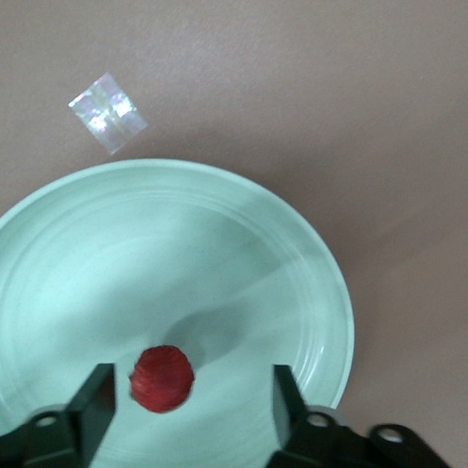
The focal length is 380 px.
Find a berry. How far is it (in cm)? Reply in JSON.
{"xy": [162, 377], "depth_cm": 18.7}
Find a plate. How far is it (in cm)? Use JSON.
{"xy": [29, 292], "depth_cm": 19.1}
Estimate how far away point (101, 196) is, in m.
0.179
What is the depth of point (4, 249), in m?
0.176
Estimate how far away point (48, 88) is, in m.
0.176
